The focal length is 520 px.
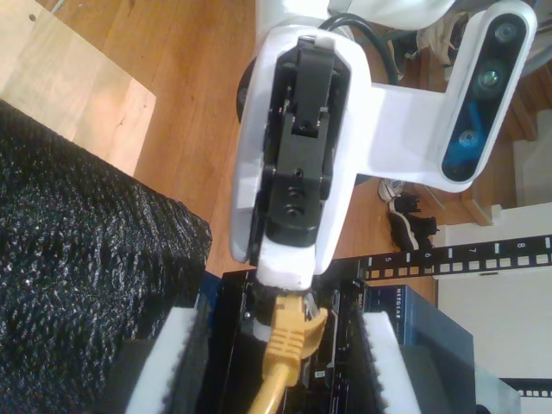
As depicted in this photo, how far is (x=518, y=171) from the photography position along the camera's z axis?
3.989 meters

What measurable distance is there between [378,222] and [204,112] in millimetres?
1470

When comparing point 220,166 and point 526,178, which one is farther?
point 526,178

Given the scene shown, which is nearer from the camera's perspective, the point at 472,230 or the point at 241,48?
the point at 241,48

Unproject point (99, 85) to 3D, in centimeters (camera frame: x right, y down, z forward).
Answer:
(-22.1, -14.4, 63.8)

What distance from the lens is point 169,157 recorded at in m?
1.759

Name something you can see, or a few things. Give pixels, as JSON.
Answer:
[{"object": "cable", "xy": [285, 346]}]

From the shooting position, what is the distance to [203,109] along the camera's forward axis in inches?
76.17

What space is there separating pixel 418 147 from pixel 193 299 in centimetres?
38.1

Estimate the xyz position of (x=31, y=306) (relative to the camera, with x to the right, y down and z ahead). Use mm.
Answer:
(-210, 85, 443)

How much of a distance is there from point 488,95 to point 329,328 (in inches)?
14.00

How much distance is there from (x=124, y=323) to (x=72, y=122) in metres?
0.237

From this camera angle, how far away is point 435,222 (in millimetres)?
3467

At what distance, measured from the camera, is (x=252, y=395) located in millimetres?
627

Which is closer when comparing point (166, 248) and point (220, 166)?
point (166, 248)

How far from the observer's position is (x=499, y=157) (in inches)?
152.76

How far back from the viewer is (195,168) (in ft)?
6.072

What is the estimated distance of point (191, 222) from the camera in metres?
0.608
